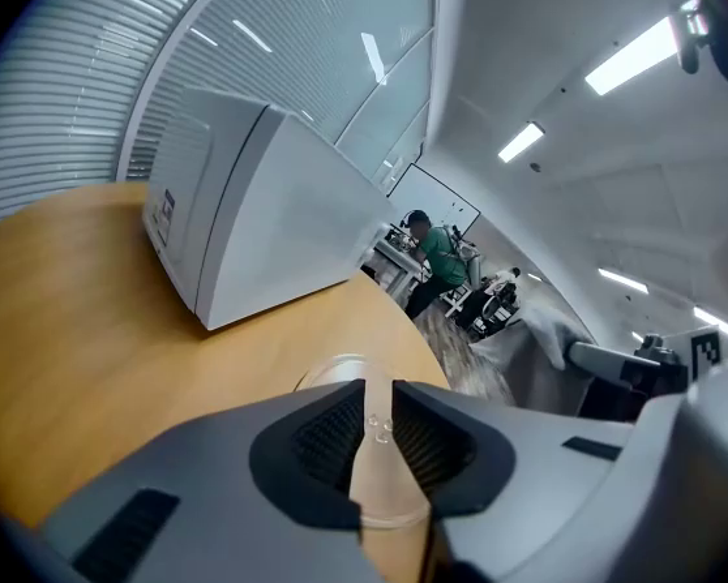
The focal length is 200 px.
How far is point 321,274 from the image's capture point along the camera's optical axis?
1.256ft

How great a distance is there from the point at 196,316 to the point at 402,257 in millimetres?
1473

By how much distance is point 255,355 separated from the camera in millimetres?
240

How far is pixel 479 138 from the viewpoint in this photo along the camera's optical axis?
9.880 ft

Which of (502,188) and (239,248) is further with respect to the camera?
(502,188)

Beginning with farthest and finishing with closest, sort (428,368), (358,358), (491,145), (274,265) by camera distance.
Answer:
1. (491,145)
2. (428,368)
3. (358,358)
4. (274,265)

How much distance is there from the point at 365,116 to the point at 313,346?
1572mm

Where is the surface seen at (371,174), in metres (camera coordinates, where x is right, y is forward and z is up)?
(0.069, 2.026, 1.324)

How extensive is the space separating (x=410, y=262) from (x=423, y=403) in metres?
1.540

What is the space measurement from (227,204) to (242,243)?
0.038 meters

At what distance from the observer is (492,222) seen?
362.1 centimetres

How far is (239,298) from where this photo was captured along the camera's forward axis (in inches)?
8.44

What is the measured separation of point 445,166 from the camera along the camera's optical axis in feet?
11.461

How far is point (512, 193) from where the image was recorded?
3.268 metres

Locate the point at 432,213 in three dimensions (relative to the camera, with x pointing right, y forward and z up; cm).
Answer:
(93.0, 249.8, 107.6)

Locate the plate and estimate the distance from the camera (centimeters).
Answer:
[335, 372], 28.7 centimeters

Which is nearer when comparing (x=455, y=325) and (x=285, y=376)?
(x=285, y=376)

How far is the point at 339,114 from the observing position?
0.929 metres
